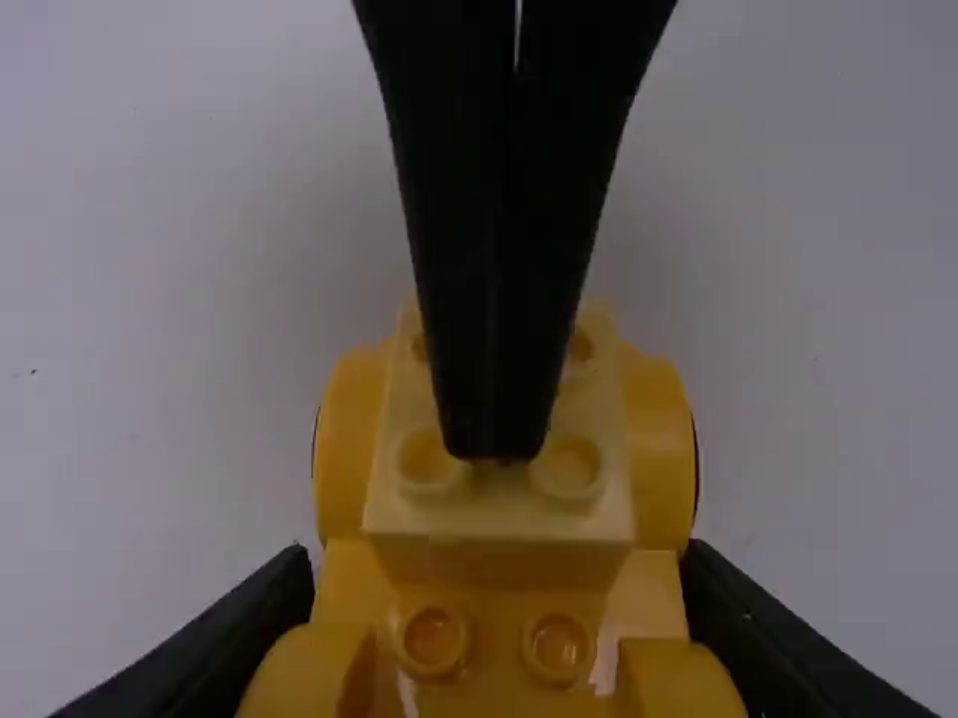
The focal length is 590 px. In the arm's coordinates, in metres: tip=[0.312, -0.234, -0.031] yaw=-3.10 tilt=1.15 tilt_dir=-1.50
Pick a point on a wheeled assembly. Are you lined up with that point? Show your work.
Wheeled assembly: at (500, 516)
Spot straight below the gripper: (494, 576)
Offset right in the picture ≈ 0.003 m
Offset up in the picture ≈ -0.005 m (measured parallel to the ground, though from here the point appears above the landing spot)
Picture right, in the arm's axes = (cos(yaw), sin(yaw)) = (cos(-3.10), sin(-3.10)) = (-0.999, -0.042)
Picture up, in the arm's axes = (-sin(yaw), cos(yaw)) = (0.042, -0.999)
Move = offset right · picture right + offset up · picture up = 0.003 · (-0.999, -0.042) + (-0.005) · (0.042, -0.999) = (-0.003, 0.005) m
Goal = tip + move = (0.312, -0.234) + (-0.003, 0.005) = (0.309, -0.229) m
Distance to move = √((-0.003)² + 0.005²) = 0.006 m
Lined up (within 0.02 m)? 0.006 < 0.02, so yes
